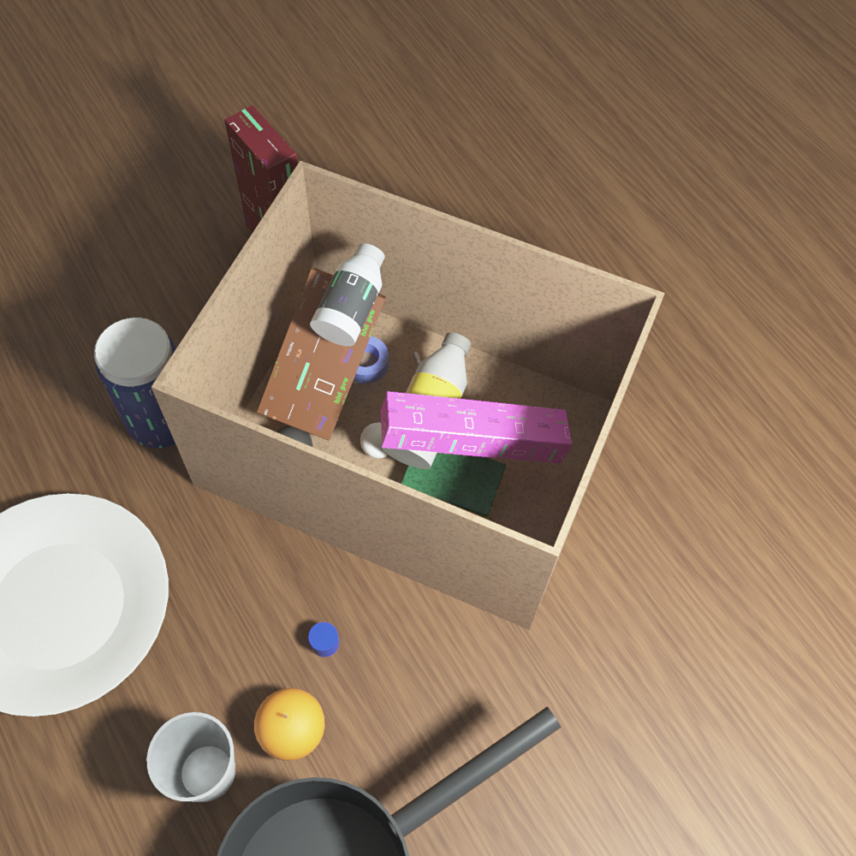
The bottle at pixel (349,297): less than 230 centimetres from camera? yes
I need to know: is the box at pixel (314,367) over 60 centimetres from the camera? yes
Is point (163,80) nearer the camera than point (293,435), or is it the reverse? point (293,435)
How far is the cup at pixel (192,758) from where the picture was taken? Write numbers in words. one hundred centimetres
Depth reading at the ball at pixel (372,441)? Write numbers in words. one hundred thirteen centimetres
